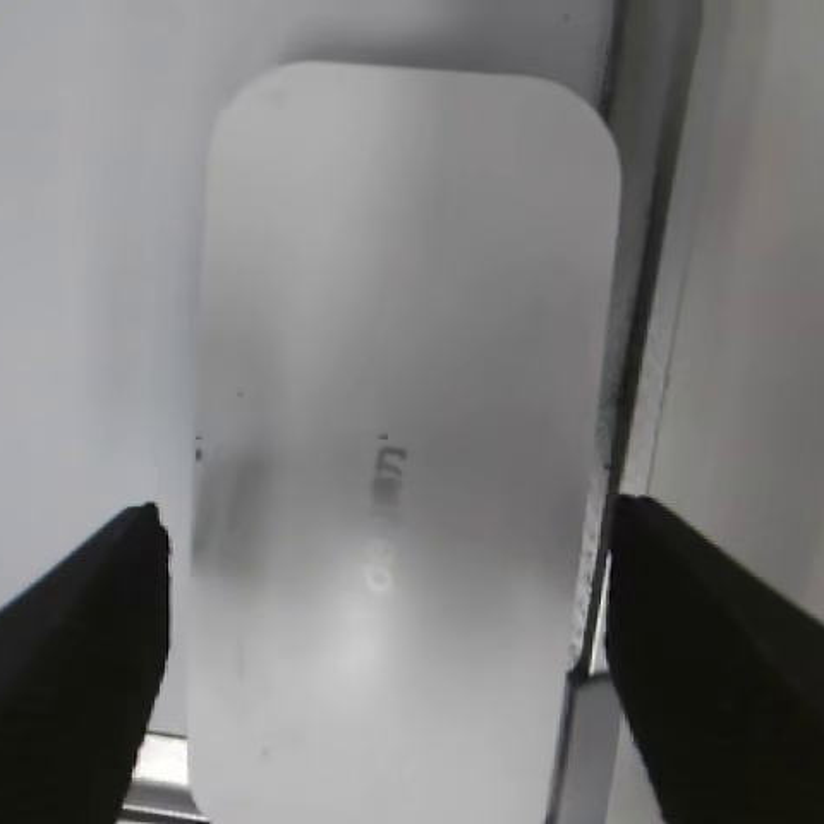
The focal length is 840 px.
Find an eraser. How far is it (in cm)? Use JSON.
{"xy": [405, 431], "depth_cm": 13.5}
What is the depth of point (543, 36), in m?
0.147
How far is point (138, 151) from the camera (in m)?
0.159
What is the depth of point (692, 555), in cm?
9.9
